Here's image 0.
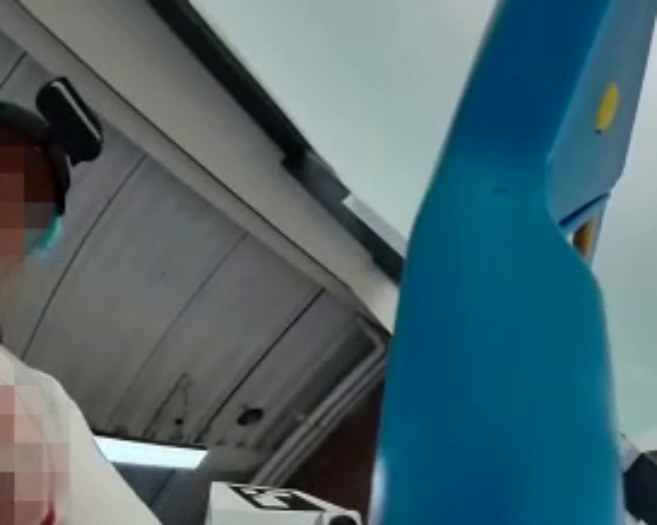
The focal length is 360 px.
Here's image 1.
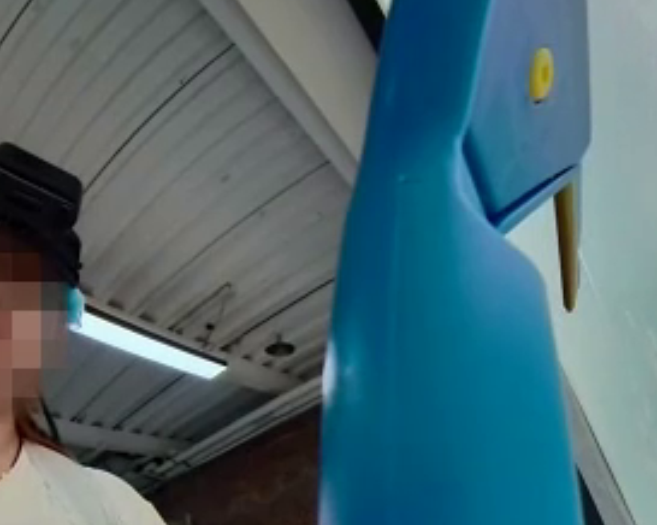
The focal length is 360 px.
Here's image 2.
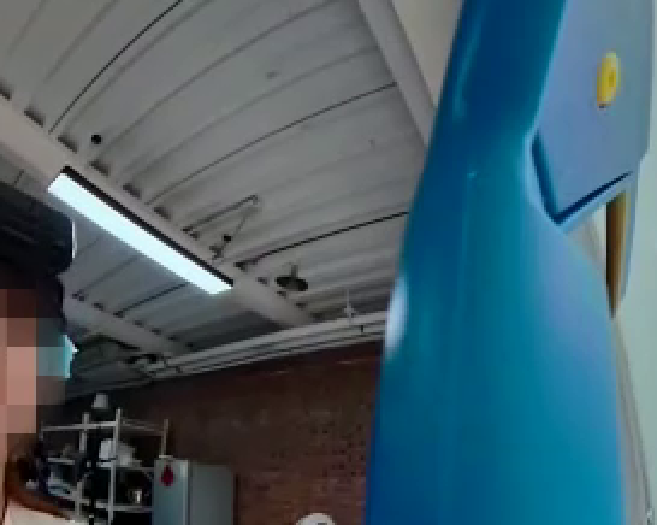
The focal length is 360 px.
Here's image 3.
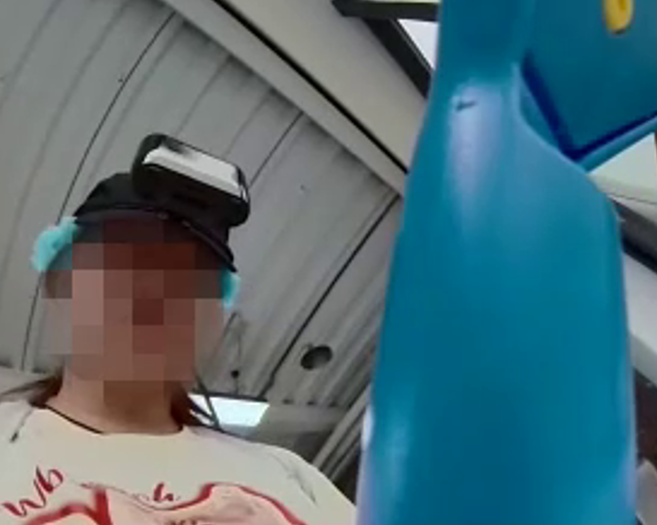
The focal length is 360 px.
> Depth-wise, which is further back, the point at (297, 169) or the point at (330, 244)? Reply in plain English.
In terms of distance to the camera, between the point at (297, 169) and the point at (330, 244) the larger belongs to the point at (330, 244).
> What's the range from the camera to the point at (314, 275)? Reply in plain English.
The distance between the lens and the point at (314, 275) is 2.37 m.
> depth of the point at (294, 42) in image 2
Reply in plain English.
The estimated depth of the point at (294, 42) in image 2 from the camera is 1.48 m.
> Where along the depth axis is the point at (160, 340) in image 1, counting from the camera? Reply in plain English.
The camera sees the point at (160, 340) in image 1 at a depth of 2.28 m.
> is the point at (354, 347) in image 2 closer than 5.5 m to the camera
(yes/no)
Yes.
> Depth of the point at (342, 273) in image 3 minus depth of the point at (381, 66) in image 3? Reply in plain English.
The depth gap between the point at (381, 66) in image 3 and the farther point at (342, 273) in image 3 is 0.84 m.
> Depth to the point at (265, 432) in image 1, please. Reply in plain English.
The depth of the point at (265, 432) in image 1 is 3.60 m.
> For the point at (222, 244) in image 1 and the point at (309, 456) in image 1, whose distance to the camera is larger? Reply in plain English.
Given the point at (222, 244) in image 1 and the point at (309, 456) in image 1, the farther one from the lens is the point at (309, 456) in image 1.
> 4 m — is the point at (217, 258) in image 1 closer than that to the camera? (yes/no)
Yes.
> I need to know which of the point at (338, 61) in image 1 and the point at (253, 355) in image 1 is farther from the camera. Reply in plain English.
Between the point at (338, 61) in image 1 and the point at (253, 355) in image 1, the greater distance from the camera belongs to the point at (253, 355) in image 1.
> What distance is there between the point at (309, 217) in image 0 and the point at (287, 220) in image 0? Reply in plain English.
The distance of the point at (309, 217) in image 0 from the point at (287, 220) in image 0 is about 0.12 m.
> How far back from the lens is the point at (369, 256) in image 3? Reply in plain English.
The image puts the point at (369, 256) in image 3 at a depth of 2.50 m.
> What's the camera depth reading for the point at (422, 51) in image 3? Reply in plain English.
The point at (422, 51) in image 3 lies at roughly 1.51 m from the camera.
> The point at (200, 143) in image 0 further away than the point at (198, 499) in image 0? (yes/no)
No.
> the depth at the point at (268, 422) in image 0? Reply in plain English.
The estimated depth of the point at (268, 422) in image 0 from the camera is 3.36 m.
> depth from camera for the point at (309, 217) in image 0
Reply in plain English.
The camera sees the point at (309, 217) in image 0 at a depth of 2.13 m.
